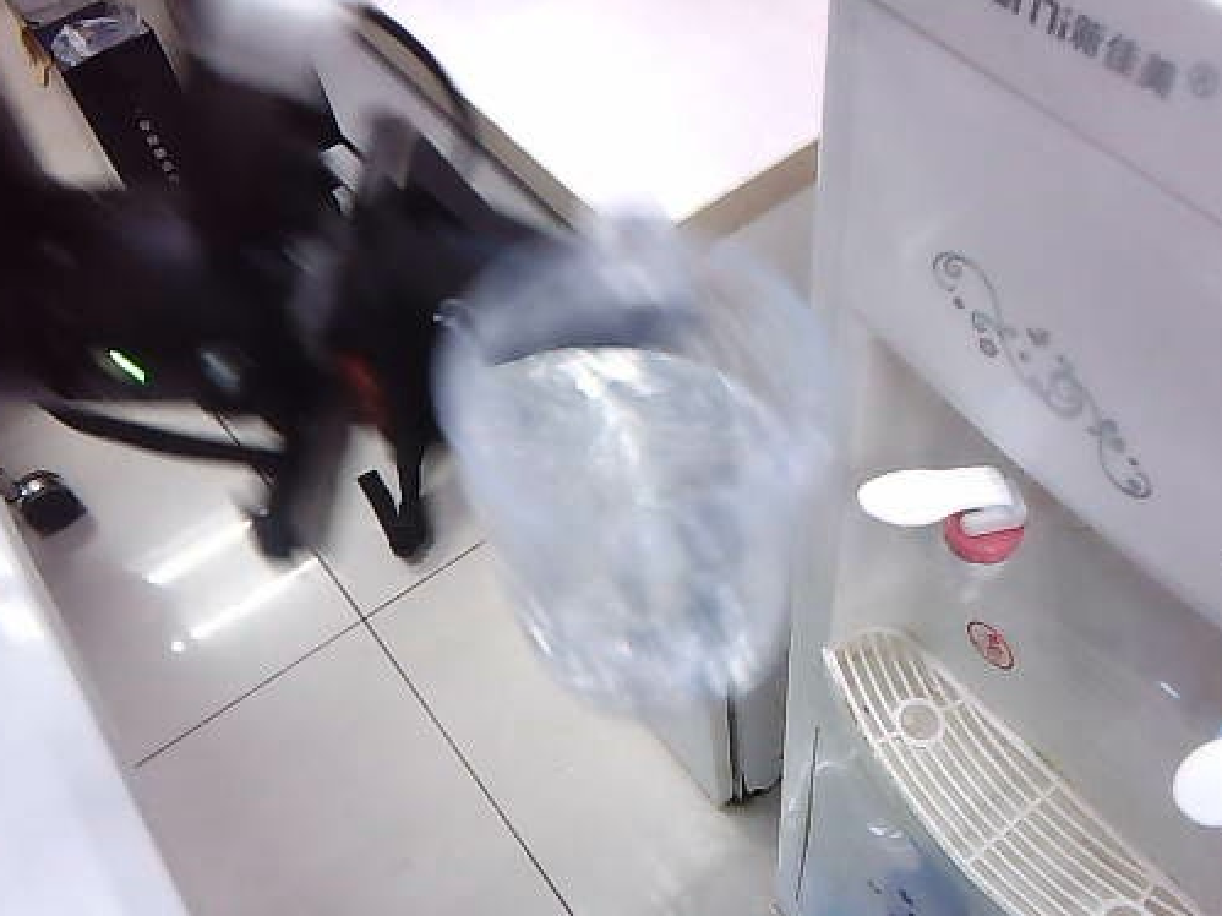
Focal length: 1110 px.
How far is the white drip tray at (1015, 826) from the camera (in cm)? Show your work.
Actual size: about 6.0 cm
Opposite edges: (988, 892), (1078, 796)
Size in pixels = sqrt((1078 - 988)^2 + (892 - 796)^2) = 132 px
Distance = focal length * actual size / size in pixels = 1110 * 6.0 / 132 = 50.5 cm
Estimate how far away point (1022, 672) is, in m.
0.480
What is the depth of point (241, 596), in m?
1.361
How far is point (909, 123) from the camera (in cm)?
29.7
